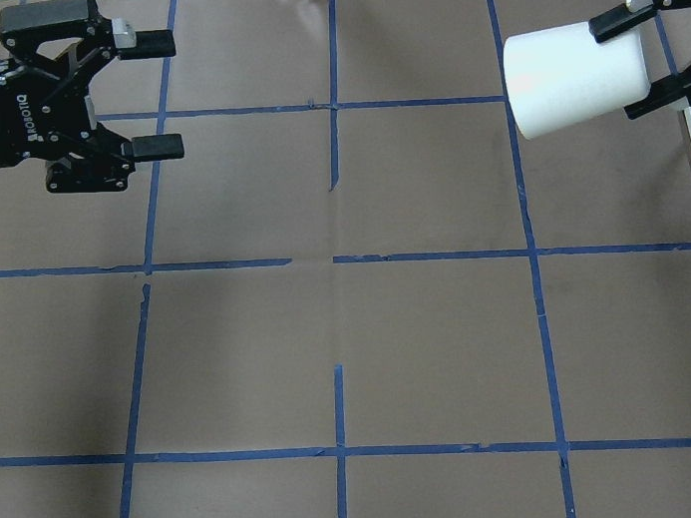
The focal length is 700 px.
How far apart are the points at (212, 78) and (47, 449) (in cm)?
55.3
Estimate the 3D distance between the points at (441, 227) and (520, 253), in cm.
10.4
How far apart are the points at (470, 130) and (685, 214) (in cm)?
29.3
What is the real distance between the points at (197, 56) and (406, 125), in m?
0.332
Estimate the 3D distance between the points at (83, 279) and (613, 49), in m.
0.684
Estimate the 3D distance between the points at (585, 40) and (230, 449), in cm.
56.1
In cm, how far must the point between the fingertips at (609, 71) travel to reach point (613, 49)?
2.7
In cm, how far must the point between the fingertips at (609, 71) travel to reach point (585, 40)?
3.2
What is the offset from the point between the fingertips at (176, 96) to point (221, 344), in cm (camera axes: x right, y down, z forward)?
-1.7, 21.5, 34.3
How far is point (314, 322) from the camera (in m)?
0.852
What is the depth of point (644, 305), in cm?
83.6
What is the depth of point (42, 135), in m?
0.484
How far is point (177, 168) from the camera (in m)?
0.953
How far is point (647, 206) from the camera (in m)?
0.893
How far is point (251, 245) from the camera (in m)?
0.903
